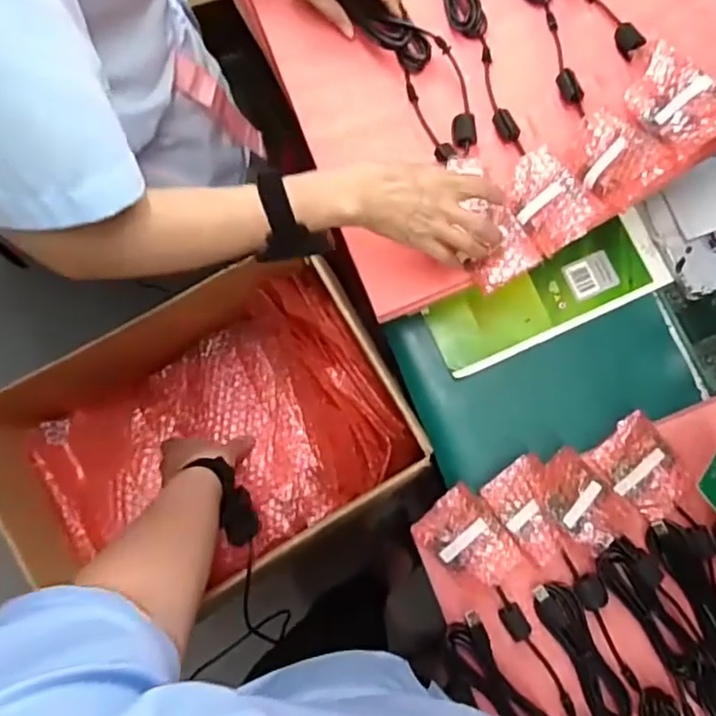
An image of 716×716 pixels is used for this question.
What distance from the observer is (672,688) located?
1.924ft

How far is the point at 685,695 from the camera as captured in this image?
22.88 inches

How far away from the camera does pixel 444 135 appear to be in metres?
0.632

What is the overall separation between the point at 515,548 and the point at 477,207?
35.0 centimetres

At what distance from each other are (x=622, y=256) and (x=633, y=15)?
0.255m

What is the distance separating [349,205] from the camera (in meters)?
0.524

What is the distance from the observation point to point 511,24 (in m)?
0.632

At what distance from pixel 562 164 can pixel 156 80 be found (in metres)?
0.394

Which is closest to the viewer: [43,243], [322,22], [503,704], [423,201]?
[43,243]

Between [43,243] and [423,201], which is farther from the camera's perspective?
[423,201]

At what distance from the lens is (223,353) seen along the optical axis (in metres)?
0.802

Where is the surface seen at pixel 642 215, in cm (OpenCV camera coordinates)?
(33.2, -16.6, 65.6)

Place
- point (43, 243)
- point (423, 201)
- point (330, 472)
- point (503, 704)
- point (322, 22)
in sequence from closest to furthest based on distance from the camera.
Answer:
point (43, 243)
point (423, 201)
point (503, 704)
point (322, 22)
point (330, 472)

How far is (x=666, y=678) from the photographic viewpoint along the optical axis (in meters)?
0.589

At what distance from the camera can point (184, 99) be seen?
650 mm

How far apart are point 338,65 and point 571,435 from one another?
0.483 metres

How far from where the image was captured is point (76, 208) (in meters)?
0.450

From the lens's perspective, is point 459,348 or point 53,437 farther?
point 53,437

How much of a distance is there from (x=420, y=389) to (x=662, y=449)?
270 millimetres

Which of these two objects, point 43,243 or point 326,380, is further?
point 326,380

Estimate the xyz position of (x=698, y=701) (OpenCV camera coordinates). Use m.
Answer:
(0.337, 0.336, 0.575)

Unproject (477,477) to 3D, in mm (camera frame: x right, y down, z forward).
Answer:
(136, 128, 663)

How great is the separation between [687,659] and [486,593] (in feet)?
0.686
